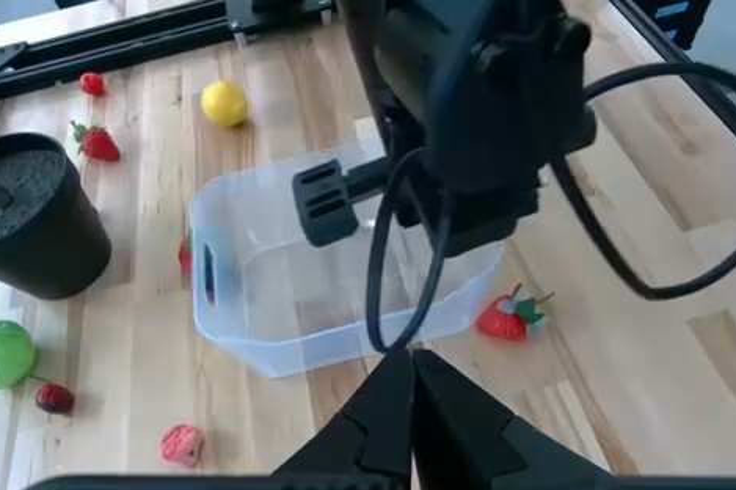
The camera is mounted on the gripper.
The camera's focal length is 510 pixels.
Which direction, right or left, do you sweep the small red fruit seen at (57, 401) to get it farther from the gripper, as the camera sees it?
Left.
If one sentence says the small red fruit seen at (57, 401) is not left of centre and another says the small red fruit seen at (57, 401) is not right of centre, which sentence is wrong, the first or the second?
The first.
